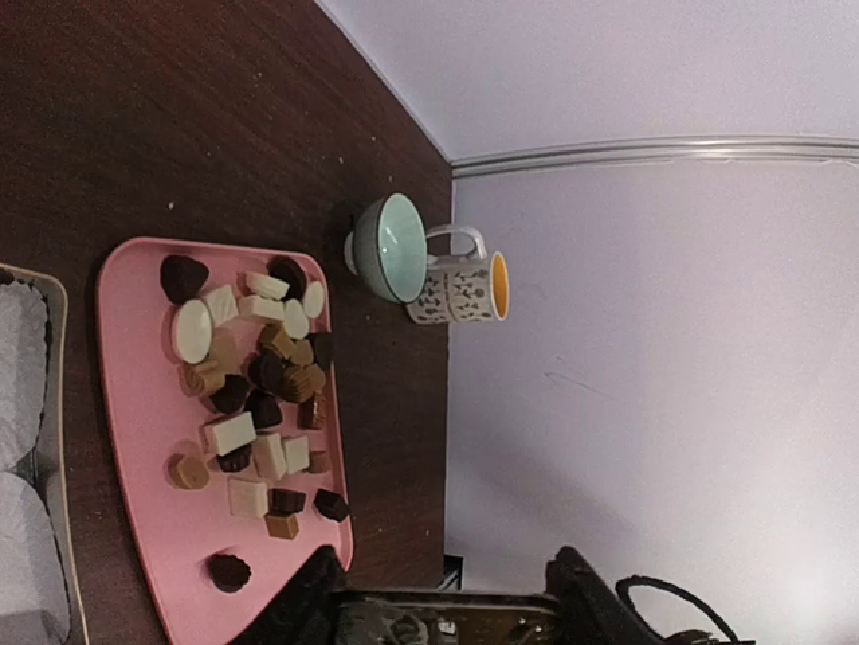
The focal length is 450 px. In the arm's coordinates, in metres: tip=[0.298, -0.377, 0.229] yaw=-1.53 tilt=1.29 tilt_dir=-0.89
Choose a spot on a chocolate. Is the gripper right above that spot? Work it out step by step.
Chocolate: pixel (183, 274)
Going straight down, the gripper lands at: (50, 463)
Offset right in the image: about 0.069 m
Offset up in the image: about 0.116 m
Image right, in the arm's axes = (cos(yaw), sin(yaw)) = (cos(-1.53), sin(-1.53)) = (0.041, -0.999)
Image up, in the arm's axes = (-sin(yaw), cos(yaw)) = (0.999, 0.041)
Move = offset right * image right + offset up * image up = 0.069 * (0.041, -0.999) + 0.116 * (0.999, 0.041) = (0.119, -0.064) m
Goal = tip + move = (0.298, -0.377) + (0.119, -0.064) = (0.417, -0.441) m
Length of the move = sqrt(0.119^2 + (-0.064)^2) = 0.135 m
Lined up (within 0.02 m)? 0.135 >= 0.02, so no
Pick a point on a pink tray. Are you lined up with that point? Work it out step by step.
Pink tray: pixel (180, 527)
Going straight down, the gripper lands at: (50, 463)
Offset right in the image: about 0.091 m
Offset up in the image: about -0.043 m
Image right, in the arm's axes = (cos(yaw), sin(yaw)) = (cos(-1.53), sin(-1.53)) = (0.041, -0.999)
Image up, in the arm's axes = (-sin(yaw), cos(yaw)) = (0.999, 0.041)
Move = offset right * image right + offset up * image up = 0.091 * (0.041, -0.999) + (-0.043) * (0.999, 0.041) = (-0.039, -0.093) m
Goal = tip + move = (0.298, -0.377) + (-0.039, -0.093) = (0.259, -0.470) m
Length of the move = sqrt((-0.039)^2 + (-0.093)^2) = 0.101 m
Lined up (within 0.02 m)? 0.101 >= 0.02, so no
